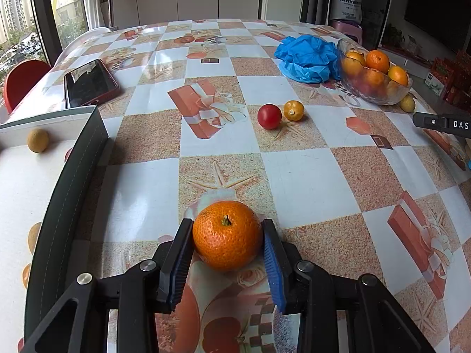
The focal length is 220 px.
Measure the width of the tangerine at 226,229 from the image. Report lengths in centimeters. Round it.
4 centimetres

For this photo, is the phone at 88,84 or the tangerine at 226,229 closer to the camera?
The tangerine

